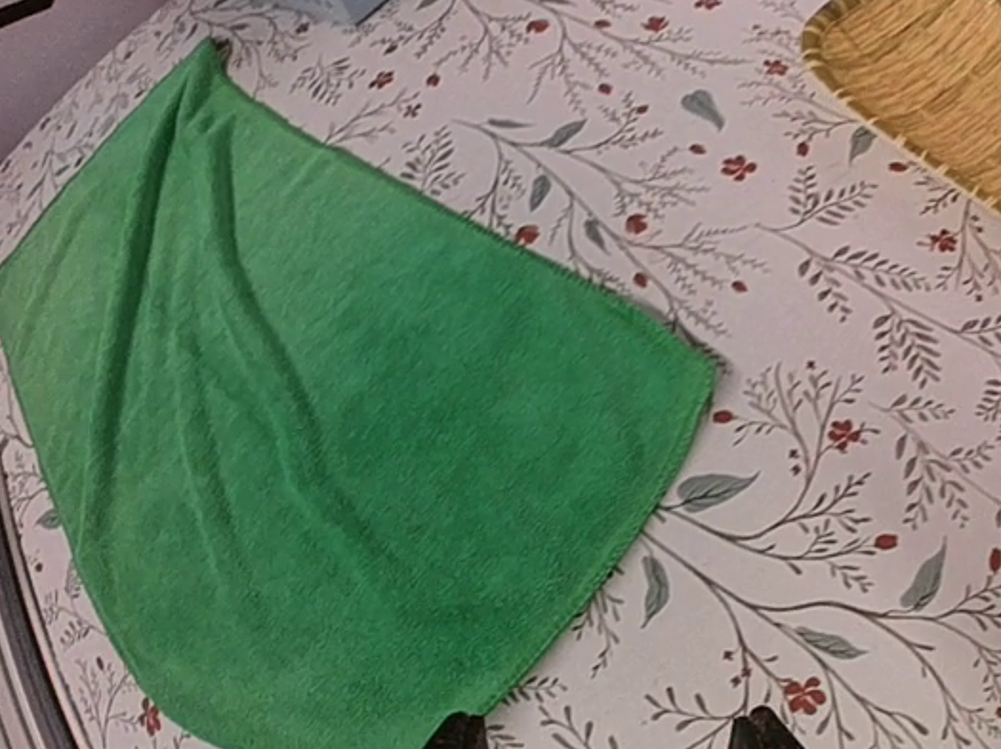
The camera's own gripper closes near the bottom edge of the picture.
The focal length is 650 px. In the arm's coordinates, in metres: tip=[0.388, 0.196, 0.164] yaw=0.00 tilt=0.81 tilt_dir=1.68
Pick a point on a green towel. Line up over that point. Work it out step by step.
Green towel: pixel (332, 450)
Where the gripper would land: (652, 681)
Gap right in the image ≈ -0.141 m
Gap up in the image ≈ 0.100 m
Image right, in the arm's axes = (cos(yaw), sin(yaw)) = (cos(0.00), sin(0.00)) = (1.000, 0.000)
Image up, in the arm's axes = (-sin(yaw), cos(yaw)) = (0.000, 1.000)
Move = gap right × image right + gap up × image up = -0.141 × (1.000, 0.000) + 0.100 × (0.000, 1.000) = (-0.141, 0.100) m
Goal = tip + move = (0.388, 0.196) + (-0.141, 0.100) = (0.247, 0.296) m
Distance to move = √((-0.141)² + 0.100²) = 0.173 m
Lined up before moving (within 0.02 m)? 0.173 ≥ 0.02, so no
